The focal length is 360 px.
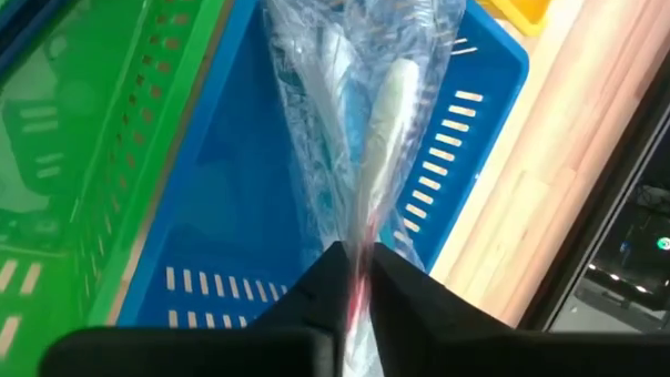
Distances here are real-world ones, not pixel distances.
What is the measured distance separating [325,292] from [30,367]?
4.7cm

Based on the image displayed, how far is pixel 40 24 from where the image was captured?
0.357 ft

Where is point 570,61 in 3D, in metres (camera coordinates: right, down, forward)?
(0.161, -0.087, 0.248)

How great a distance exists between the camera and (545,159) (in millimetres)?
271

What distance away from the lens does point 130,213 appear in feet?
0.30

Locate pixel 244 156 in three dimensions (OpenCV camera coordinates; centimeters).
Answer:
(-3.9, -1.4, 15.7)

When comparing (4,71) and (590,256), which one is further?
(590,256)

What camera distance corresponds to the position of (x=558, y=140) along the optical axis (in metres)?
0.27

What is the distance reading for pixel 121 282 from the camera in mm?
97

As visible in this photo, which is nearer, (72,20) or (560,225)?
(72,20)

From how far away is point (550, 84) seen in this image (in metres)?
0.25

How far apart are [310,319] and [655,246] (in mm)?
2660

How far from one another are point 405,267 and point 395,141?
0.03m

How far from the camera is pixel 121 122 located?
120 millimetres

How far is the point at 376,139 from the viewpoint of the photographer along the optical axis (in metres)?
0.10

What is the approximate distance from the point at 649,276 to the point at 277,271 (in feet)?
8.48

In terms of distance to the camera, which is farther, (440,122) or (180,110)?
(440,122)

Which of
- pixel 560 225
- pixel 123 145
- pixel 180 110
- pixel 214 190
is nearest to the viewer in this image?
pixel 180 110

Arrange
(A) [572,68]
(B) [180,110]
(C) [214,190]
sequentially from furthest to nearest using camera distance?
(A) [572,68] > (C) [214,190] > (B) [180,110]

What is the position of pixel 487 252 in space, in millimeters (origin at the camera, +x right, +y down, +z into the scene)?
(117, 49, 276)

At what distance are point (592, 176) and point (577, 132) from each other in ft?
0.19

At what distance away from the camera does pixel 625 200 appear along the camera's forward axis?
0.31 meters

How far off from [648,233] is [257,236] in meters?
2.61
